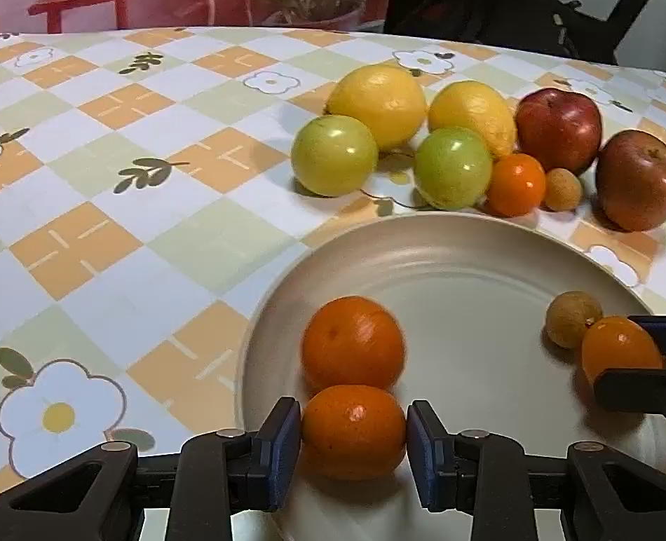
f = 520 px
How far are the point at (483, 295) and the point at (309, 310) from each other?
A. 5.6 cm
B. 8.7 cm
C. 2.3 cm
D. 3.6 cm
B.
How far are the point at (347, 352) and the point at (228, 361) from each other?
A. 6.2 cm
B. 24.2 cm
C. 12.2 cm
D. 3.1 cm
A.
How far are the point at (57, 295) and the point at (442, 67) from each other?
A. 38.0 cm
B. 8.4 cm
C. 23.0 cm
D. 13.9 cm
A.
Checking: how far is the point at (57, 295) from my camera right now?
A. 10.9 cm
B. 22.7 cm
B.
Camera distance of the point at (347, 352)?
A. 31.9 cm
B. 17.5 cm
B.
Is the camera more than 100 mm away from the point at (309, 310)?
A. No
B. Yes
B.
